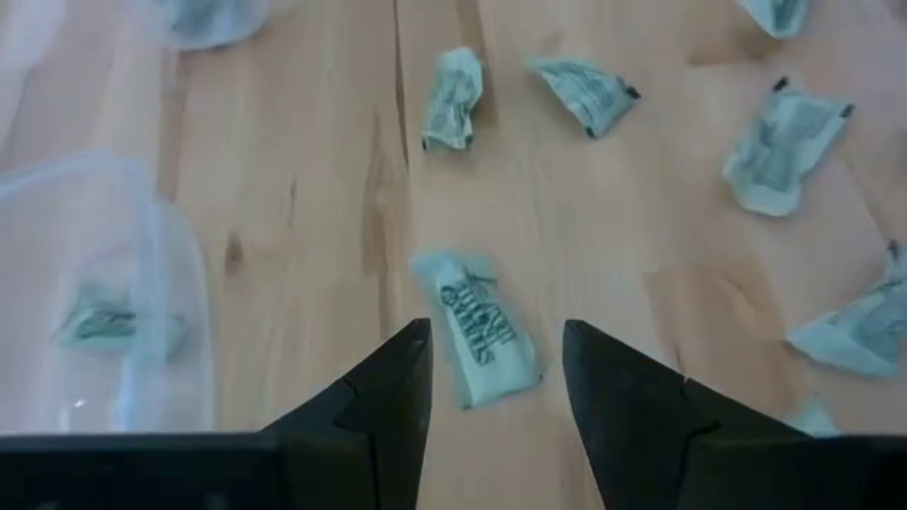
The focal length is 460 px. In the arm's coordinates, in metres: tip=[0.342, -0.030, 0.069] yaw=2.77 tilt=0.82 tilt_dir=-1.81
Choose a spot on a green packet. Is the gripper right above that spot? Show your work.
Green packet: at (489, 346)
Going straight down, the gripper lands at: (511, 389)
Error right in the picture ≈ -0.007 m
Error up in the picture ≈ 0.015 m
Picture right, in the arm's axes = (cos(yaw), sin(yaw)) = (cos(2.77), sin(2.77)) = (-0.932, 0.363)
Picture up, in the arm's axes = (-sin(yaw), cos(yaw)) = (-0.363, -0.932)
Move = error right · picture right + error up · picture up = -0.007 · (-0.932, 0.363) + 0.015 · (-0.363, -0.932) = (0.001, -0.017) m
Goal = tip + move = (0.342, -0.030) + (0.001, -0.017) = (0.343, -0.047) m
Length of the move = √(0.001² + (-0.017)²) = 0.017 m
Lined up (within 0.02 m)? 0.017 < 0.02, so yes
